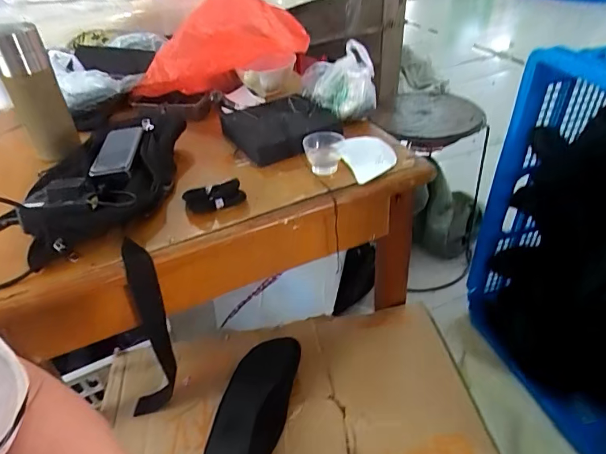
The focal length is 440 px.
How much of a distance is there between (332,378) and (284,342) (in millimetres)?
92

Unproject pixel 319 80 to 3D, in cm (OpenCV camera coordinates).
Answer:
(2.8, -24.9, 75.1)

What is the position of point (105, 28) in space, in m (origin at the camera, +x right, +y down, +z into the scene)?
(-0.435, -0.439, 0.976)

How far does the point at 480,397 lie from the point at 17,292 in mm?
926

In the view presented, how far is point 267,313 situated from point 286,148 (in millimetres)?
544

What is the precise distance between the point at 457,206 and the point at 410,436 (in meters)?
0.831

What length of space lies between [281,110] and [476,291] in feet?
2.262

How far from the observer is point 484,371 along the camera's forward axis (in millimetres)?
1025

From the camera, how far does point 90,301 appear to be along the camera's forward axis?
0.510 meters

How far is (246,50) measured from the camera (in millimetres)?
847

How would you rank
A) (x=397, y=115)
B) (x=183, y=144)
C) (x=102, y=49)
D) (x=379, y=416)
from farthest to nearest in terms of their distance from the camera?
(x=397, y=115) → (x=102, y=49) → (x=183, y=144) → (x=379, y=416)

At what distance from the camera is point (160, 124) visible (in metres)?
0.694

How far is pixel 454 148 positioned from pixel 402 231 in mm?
1118

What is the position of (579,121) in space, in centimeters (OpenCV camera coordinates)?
(52.1, -19.9, 83.4)

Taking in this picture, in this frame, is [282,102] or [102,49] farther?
[102,49]

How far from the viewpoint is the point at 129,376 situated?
72.7 cm

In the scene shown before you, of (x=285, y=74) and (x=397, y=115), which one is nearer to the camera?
(x=285, y=74)

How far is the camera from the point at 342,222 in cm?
61.6

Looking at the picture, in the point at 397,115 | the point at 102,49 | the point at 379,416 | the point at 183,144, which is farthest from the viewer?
the point at 397,115

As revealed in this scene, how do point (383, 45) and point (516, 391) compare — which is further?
point (383, 45)

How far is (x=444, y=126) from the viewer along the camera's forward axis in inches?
42.41

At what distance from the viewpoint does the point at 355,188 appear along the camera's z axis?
59.2 centimetres

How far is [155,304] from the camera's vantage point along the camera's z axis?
537mm
